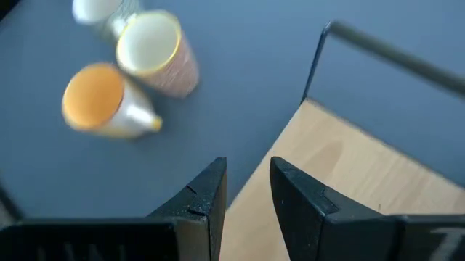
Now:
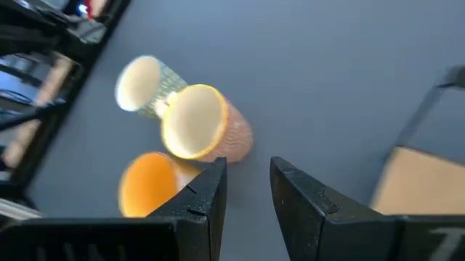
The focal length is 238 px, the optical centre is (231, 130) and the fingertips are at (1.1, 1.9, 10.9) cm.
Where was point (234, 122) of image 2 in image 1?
[184, 55]
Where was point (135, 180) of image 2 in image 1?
[82, 88]
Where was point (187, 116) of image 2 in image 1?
[142, 40]
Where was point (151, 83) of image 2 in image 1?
[111, 1]
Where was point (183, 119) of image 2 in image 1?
[138, 42]
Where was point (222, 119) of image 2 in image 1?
[175, 50]
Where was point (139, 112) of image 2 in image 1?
[94, 24]
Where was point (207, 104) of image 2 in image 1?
[164, 35]
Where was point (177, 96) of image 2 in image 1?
[136, 20]
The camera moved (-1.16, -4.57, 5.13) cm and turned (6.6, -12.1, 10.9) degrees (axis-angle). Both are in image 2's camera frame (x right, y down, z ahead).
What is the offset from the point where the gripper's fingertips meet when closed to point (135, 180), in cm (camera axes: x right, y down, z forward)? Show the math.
Same point in image 1: (82, 88)
Lens distortion: small
With the camera's turn undone = (82, 88) rotated by (-6.6, 12.1, -10.9) degrees = (143, 140)
Parallax in y = 140 − 180 = -40 px
Pixels from centre = 140 − 130 = 10 px
Depth = (focal length × move down − pixels from centre × move ahead) / parallax = (238 × (-4.57) − 10 × 5.13) / (-40) = (-1087.66 − 51.3) / (-40) = -1138.96 / (-40) = 28.5 cm
Right of the camera ≈ -11.6 cm
Down from the camera ≈ 6.1 cm
From the fingertips = (right, down, depth) − fingertips = (-11.6, 6.1, 28.5) − (1.1, 1.9, 10.9) = (-12.7, 4.2, 17.6) cm
Would the fingertips close on that exact spot? no
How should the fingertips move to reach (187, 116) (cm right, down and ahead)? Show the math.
Same point in image 1: (142, 40)
Lens distortion: small
With the camera's turn undone = (142, 40) rotated by (-6.6, 12.1, -10.9) degrees = (186, 86)
Parallax in y = 86 − 116 = -30 px
Pixels from centre = 86 − 130 = -44 px
Depth = (focal length × move down − pixels from centre × move ahead) / parallax = (238 × (-4.57) − (-44) × 5.13) / (-30) = (-1087.66 − (-225.72)) / (-30) = -861.94 / (-30) = 28.7 cm
Right of the camera = (x − centre x) × depth / focal length = (187 − 231) × 28.7 / 238 = -5.3 cm
Down from the camera = (y − centre y) × depth / focal length = (116 − 130) × 28.7 / 238 = -1.7 cm
From the fingertips = (right, down, depth) − fingertips = (-5.3, -1.7, 28.7) − (1.1, 1.9, 10.9) = (-6.4, -3.6, 17.8) cm
Would the fingertips close on that exact spot? no
